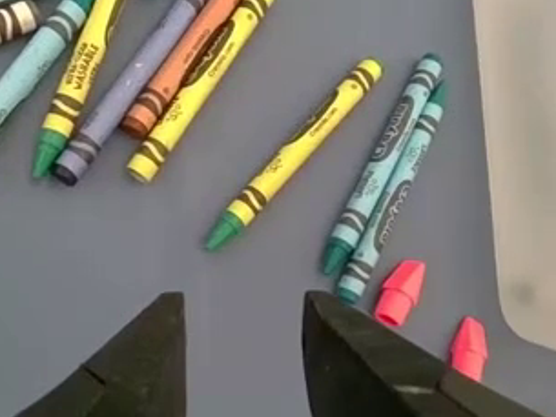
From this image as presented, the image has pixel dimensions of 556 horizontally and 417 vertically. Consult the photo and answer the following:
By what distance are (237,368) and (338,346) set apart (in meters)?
0.111

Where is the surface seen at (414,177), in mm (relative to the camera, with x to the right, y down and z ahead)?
(49, -11, 230)

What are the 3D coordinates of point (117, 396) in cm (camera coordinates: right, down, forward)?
(-1.8, 2.1, 6.5)

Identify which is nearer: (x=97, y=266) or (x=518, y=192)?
(x=97, y=266)

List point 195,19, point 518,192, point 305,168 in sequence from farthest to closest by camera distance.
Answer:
point 518,192
point 305,168
point 195,19

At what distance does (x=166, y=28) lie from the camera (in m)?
0.182

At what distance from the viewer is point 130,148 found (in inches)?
7.11

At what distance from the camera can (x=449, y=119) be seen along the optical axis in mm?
240

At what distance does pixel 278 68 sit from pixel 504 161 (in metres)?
0.096

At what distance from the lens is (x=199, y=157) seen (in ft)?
0.627

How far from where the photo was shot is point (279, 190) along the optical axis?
0.669 ft

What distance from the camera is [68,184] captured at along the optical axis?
0.552ft

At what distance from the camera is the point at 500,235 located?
243 millimetres

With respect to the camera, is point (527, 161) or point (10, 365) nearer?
point (10, 365)

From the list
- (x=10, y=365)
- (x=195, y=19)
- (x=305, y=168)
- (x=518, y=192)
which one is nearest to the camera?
(x=10, y=365)

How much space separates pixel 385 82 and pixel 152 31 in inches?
3.50

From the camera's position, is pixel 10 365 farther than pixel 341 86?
No

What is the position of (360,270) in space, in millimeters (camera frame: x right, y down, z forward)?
(27, 21, 209)

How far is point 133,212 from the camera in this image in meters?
0.180

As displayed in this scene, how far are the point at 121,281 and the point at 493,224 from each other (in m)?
0.149

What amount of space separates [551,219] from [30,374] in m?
0.180

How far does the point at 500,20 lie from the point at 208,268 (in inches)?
5.70

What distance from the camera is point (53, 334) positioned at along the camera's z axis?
6.55 inches
